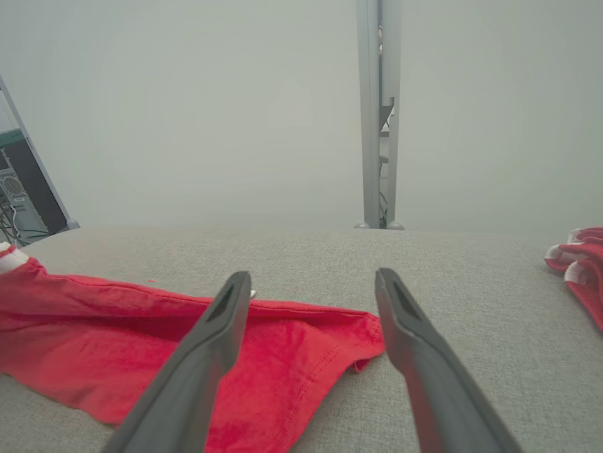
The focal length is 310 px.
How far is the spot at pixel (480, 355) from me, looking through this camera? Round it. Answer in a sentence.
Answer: The spot at pixel (480, 355) has a depth from the camera of 21 cm.
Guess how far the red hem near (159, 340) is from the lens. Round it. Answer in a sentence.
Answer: The estimated depth of the red hem near (159, 340) from the camera is 24 cm.
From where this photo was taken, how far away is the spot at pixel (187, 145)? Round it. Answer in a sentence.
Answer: The scene depth at the spot at pixel (187, 145) is 77 cm.
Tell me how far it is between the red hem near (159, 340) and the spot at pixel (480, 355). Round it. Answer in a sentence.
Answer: As the crow flies, the red hem near (159, 340) to the spot at pixel (480, 355) is 24 cm.
